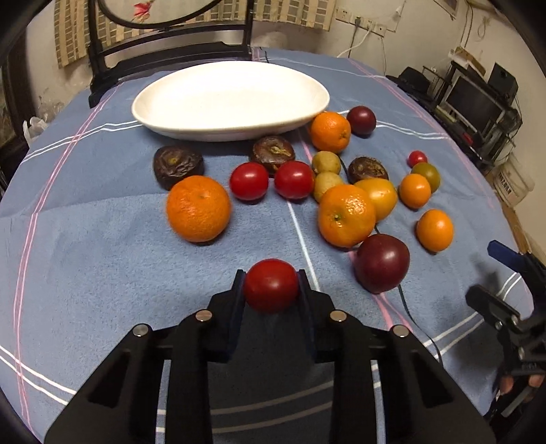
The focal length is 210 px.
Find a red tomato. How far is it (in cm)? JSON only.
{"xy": [271, 285], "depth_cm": 9.9}
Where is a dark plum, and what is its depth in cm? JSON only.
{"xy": [382, 268], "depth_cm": 11.2}
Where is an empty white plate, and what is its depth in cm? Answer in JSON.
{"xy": [230, 99], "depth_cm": 24.9}
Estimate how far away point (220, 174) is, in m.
0.175
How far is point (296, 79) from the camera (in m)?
0.272
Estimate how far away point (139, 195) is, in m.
0.151
